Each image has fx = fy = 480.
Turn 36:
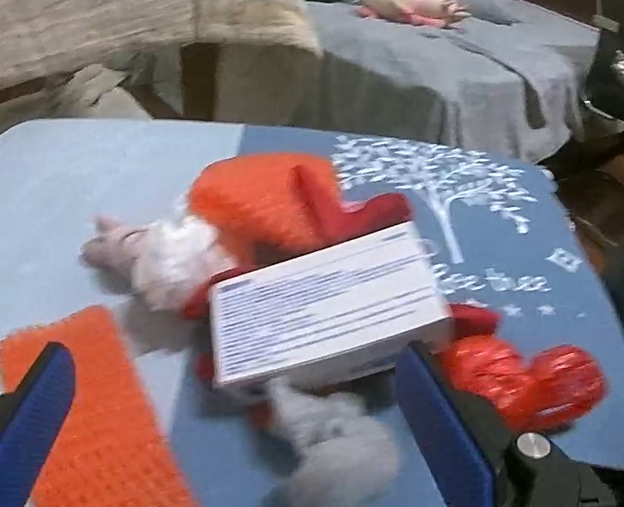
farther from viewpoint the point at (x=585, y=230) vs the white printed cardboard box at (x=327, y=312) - The point at (x=585, y=230).
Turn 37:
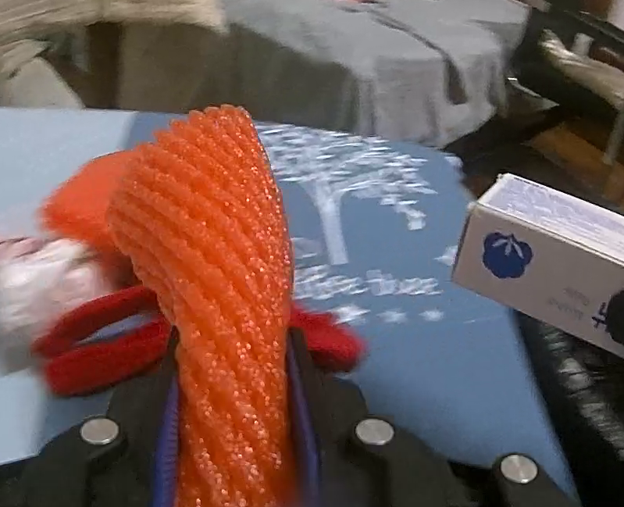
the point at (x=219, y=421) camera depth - 0.089 metres.
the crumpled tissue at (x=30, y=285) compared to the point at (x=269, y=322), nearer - The point at (x=269, y=322).
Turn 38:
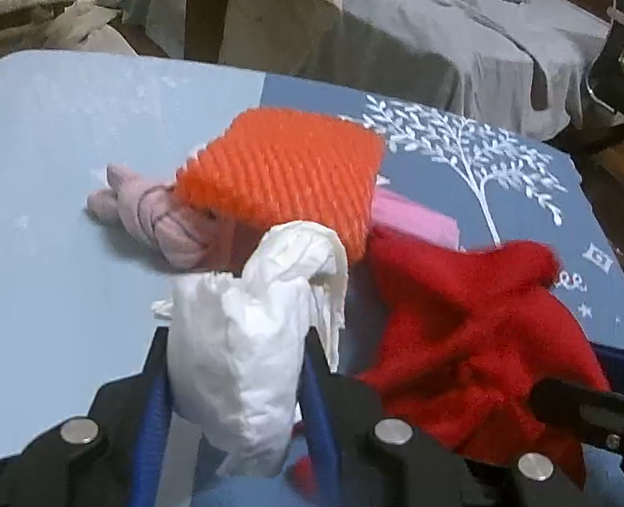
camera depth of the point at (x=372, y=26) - 0.881 metres.
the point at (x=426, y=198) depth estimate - 0.321 metres.
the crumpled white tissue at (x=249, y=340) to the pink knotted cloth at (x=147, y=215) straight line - 0.142 metres.
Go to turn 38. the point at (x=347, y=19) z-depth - 0.930 metres.
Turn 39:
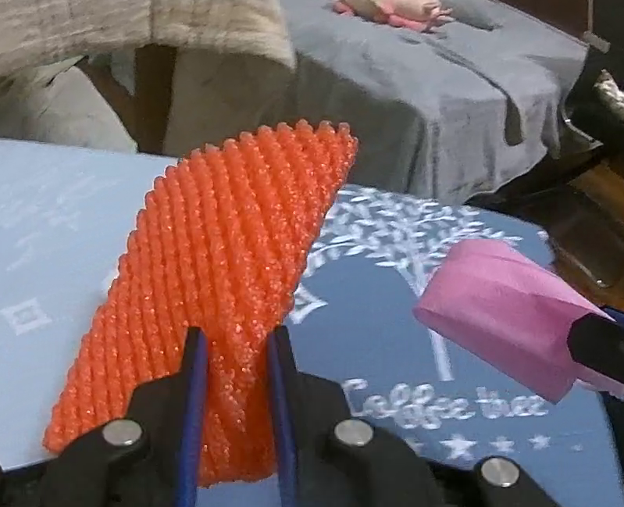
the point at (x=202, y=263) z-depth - 0.137 metres.
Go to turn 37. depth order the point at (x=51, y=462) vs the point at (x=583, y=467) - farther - The point at (x=583, y=467).
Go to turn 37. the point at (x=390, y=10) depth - 1.136 metres.
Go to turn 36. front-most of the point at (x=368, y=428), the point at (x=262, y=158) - The point at (x=368, y=428).
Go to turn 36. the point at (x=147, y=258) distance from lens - 0.219 metres.
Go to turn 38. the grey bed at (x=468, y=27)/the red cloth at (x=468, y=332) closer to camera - The red cloth.
